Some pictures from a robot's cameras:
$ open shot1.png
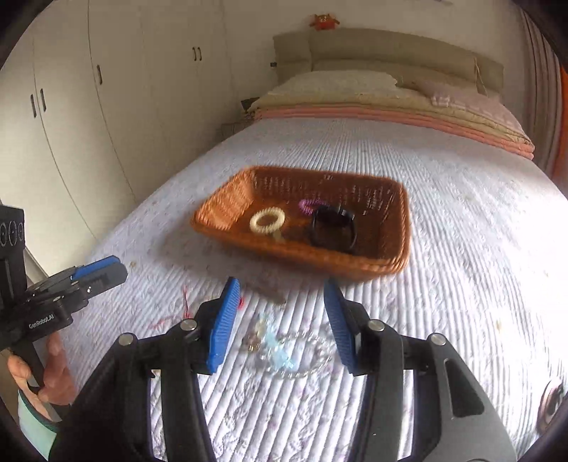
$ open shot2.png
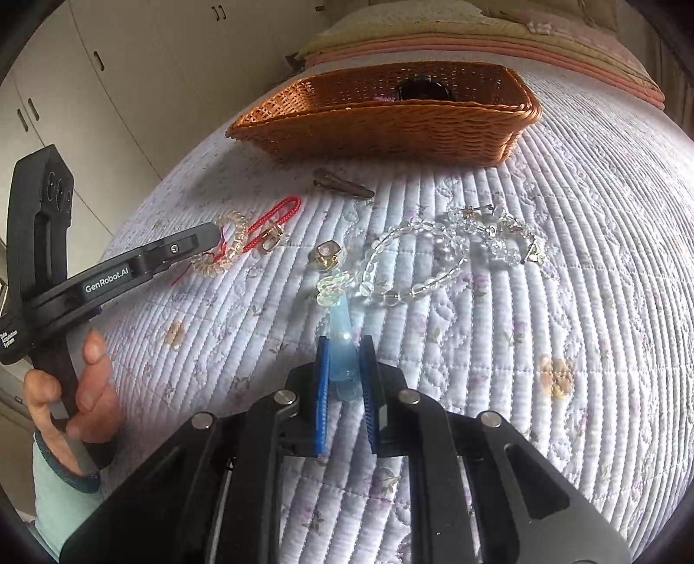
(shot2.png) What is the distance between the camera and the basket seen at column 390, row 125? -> About 169 millimeters
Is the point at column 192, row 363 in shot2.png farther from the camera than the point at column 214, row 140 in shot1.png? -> Nope
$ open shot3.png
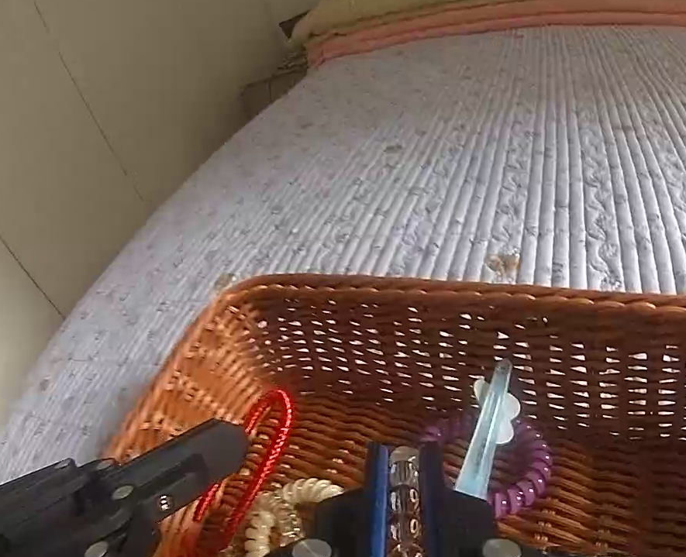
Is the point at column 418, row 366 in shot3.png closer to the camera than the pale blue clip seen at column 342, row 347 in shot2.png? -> Nope
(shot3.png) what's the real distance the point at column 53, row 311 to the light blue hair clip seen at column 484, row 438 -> About 1199 millimeters
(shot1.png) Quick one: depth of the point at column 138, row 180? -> About 1089 millimeters
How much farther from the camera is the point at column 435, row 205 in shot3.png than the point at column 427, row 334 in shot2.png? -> 243 millimeters
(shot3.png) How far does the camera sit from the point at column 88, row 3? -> About 1063 millimeters
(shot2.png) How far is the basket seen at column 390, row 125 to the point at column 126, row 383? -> About 291 millimeters
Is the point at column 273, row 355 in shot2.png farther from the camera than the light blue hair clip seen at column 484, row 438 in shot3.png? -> Nope
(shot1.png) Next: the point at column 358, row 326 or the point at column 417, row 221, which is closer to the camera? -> The point at column 358, row 326
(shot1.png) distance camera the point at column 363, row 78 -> About 918 millimeters
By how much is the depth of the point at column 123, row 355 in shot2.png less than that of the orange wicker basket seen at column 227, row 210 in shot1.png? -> 186 millimeters
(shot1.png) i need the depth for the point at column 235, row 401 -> About 164 millimeters
